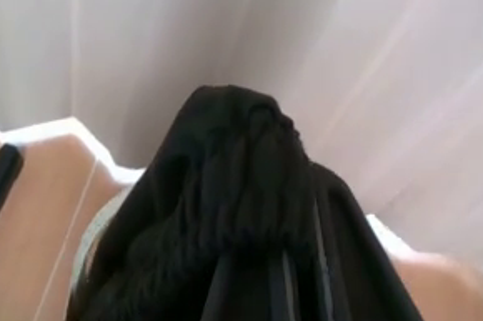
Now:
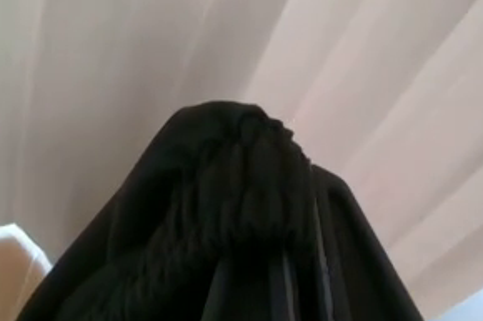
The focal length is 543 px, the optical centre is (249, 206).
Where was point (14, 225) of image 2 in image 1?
[74, 119]
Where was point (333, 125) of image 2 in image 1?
out of view
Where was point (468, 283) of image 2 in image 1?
out of view
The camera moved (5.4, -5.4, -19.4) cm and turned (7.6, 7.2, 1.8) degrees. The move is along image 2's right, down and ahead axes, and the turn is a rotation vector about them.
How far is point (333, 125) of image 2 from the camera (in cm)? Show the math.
Match in image 1: out of view, so can't triangulate
Depth ≈ 76.6 cm
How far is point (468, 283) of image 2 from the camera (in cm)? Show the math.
Match in image 1: out of view, so can't triangulate
Depth ≈ 105.0 cm
